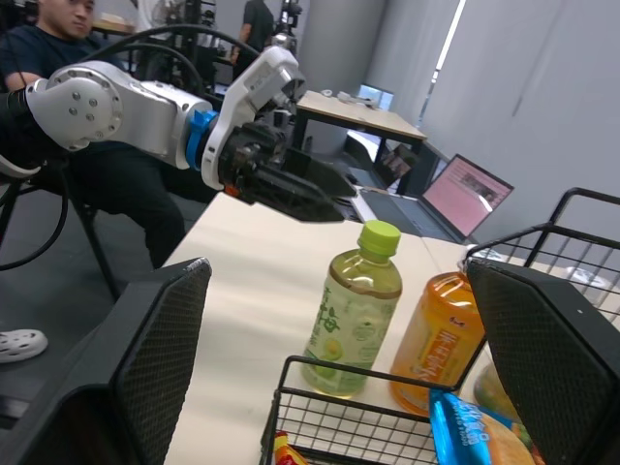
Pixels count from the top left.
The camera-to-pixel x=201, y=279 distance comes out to 0.095 m.
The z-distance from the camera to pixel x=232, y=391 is 0.320 m.
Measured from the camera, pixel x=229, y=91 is 0.277 m away.
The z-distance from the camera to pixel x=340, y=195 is 0.346 m.
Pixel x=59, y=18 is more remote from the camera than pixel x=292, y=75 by 0.871 m.
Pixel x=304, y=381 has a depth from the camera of 0.345 m.
